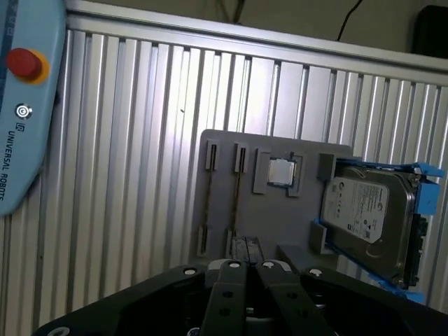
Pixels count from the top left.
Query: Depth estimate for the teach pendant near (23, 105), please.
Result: I'd estimate 30.3 centimeters.
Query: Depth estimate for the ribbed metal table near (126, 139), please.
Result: I'd estimate 35.1 centimeters.
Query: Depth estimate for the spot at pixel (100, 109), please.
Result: I'd estimate 34.4 centimeters.
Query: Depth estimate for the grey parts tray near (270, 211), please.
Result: I'd estimate 37.0 centimeters.
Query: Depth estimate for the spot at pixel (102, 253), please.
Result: I'd estimate 36.0 centimeters.
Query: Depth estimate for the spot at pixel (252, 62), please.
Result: I'd estimate 35.8 centimeters.
